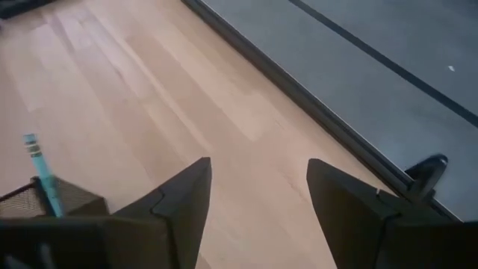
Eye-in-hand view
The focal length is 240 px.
Operator: The teal pen, left of the hand or right of it? Tell me briefly.
Robot: Left, that's it.
Operator: How far must I push the gripper forward so the fingertips line up with the teal pen? Tell me briefly.
Robot: 9.6 centimeters in the pointing direction.
Operator: vertical distance from gripper axis to the teal pen (end-effector frame)? Tell me briefly.
Robot: Roughly 5.9 centimeters down.
